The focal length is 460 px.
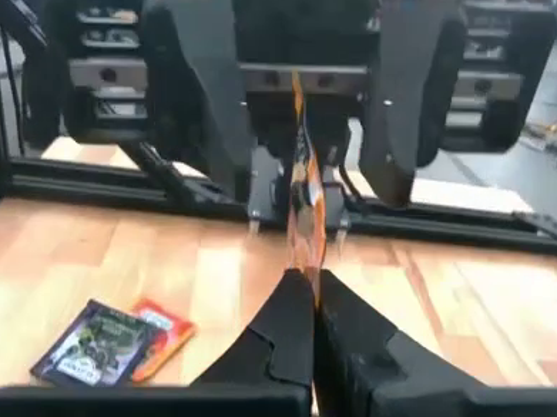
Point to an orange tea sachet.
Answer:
(302, 199)

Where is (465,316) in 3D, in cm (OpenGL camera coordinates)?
(19.3, -11.2, -47.9)

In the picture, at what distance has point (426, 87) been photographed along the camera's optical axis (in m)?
0.16

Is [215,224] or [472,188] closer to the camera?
[215,224]

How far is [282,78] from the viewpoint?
176 millimetres

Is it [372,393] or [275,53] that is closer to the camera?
[372,393]

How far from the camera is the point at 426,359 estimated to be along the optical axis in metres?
0.07

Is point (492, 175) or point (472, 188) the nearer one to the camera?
point (472, 188)

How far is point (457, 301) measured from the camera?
19.76 inches

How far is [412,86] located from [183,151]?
0.275ft

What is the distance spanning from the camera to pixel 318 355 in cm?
8.9

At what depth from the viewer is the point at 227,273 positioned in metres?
0.47

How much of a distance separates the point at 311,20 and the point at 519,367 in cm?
39.5

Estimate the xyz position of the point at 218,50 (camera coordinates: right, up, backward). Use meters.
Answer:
(-0.019, 0.050, -0.146)

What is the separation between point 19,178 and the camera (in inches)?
20.93

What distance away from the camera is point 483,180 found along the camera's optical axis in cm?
306.4

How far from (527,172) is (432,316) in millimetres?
3288

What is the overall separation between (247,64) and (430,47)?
6.6 centimetres
